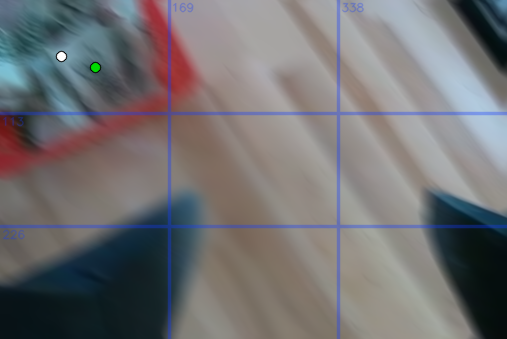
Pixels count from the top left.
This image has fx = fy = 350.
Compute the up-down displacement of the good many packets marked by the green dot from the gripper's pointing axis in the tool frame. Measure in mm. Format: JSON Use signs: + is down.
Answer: {"down_mm": -26}
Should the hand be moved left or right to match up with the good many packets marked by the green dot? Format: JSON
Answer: {"answer": "left"}
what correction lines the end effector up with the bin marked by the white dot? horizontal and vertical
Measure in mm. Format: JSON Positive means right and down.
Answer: {"right_mm": -136, "down_mm": -33}
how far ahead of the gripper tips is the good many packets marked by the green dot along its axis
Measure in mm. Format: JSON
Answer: {"answer_mm": 114}
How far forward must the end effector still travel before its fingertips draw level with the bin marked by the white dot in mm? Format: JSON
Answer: {"answer_mm": 104}
